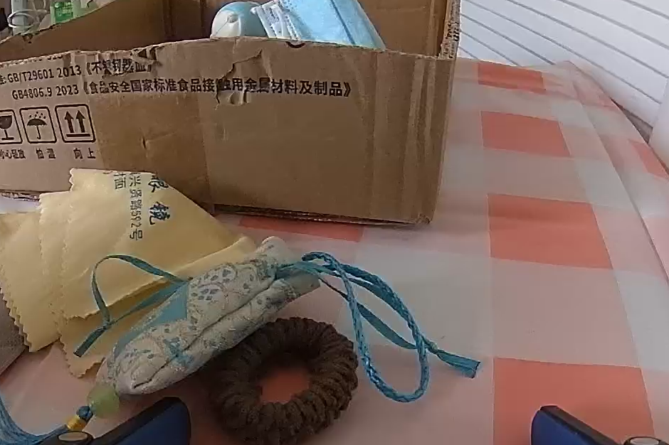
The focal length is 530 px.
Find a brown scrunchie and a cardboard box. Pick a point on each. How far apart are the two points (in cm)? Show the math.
Brown scrunchie: at (272, 424), depth ≈ 13.9 cm
Cardboard box: at (244, 123), depth ≈ 19.8 cm
Gap in the image plane ≈ 10.4 cm
Depth gap = 19.8 - 13.9 = 5.9 cm
Straight-line distance = √(gap in the image plane² + depth gap²) = √(10.4² + 5.9²) = 12.0 cm
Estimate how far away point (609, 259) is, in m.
0.22
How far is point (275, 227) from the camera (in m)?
0.23
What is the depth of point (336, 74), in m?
0.18
